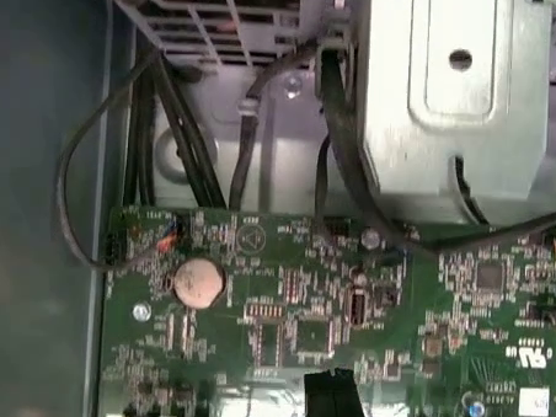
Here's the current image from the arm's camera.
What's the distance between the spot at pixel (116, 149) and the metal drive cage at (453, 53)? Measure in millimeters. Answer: 149 mm.
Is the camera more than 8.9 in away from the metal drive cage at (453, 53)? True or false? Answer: False.
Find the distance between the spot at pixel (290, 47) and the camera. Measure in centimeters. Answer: 18.0 cm.
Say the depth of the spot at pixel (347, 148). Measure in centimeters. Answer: 13.3 cm.
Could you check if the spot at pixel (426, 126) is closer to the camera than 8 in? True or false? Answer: True.
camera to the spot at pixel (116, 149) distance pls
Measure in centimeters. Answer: 21.5 cm.
